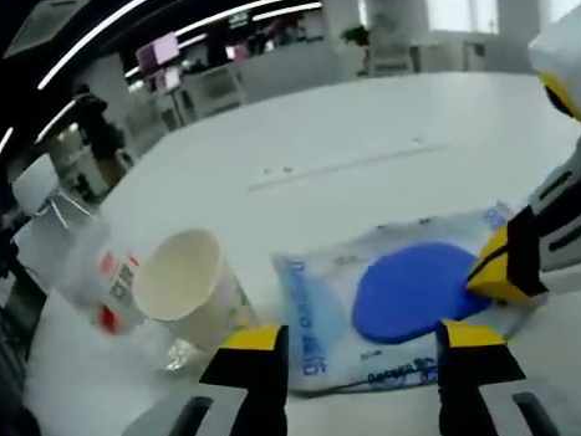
Estimate how far from the lens the spot at column 487, row 271 is. No need to be exact. ~12 cm
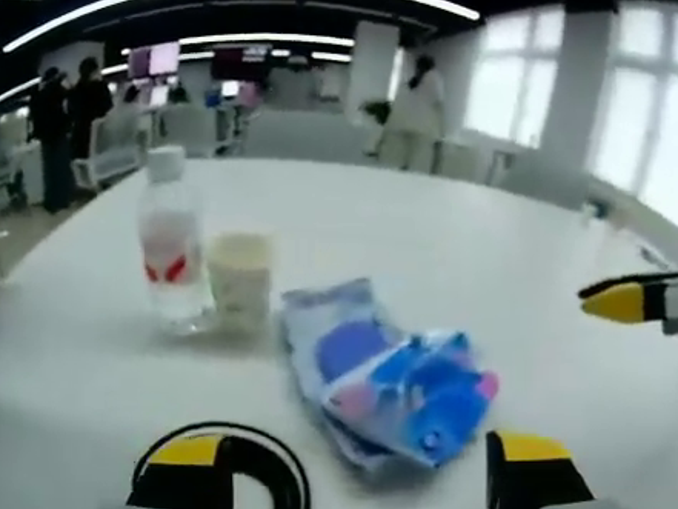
Estimate how far from the lens the spot at column 480, row 352 is. No need to be exact. ~32 cm
